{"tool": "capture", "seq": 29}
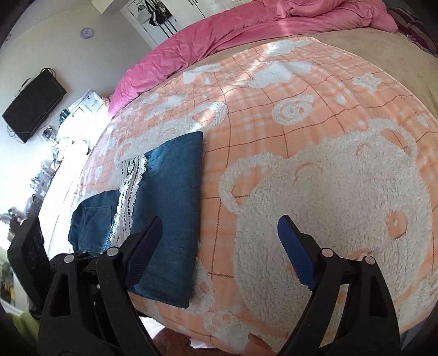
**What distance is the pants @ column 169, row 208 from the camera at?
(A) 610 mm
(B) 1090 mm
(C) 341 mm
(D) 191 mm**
(D)

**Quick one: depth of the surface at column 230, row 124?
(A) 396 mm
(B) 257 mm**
(B)

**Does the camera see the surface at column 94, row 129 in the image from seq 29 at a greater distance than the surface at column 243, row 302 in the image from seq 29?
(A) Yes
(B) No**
(A)

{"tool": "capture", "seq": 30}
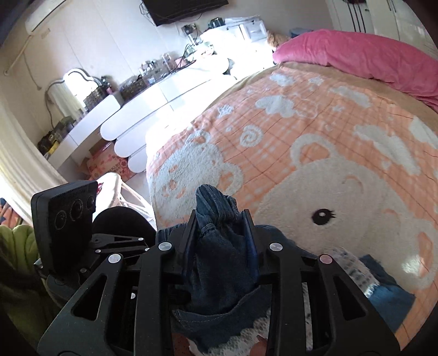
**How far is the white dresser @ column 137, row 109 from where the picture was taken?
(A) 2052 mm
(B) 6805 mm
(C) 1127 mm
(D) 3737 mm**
(C)

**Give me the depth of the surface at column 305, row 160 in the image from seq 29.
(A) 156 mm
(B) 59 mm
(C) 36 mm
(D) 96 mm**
(A)

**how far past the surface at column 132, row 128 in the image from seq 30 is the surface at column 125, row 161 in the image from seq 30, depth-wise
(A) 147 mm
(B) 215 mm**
(B)

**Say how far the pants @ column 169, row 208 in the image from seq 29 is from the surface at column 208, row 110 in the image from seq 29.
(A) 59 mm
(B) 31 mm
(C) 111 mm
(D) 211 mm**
(D)

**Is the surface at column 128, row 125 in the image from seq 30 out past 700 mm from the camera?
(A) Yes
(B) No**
(A)

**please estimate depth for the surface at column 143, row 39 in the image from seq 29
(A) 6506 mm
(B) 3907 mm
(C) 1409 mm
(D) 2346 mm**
(D)

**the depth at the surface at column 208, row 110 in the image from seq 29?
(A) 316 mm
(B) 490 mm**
(A)

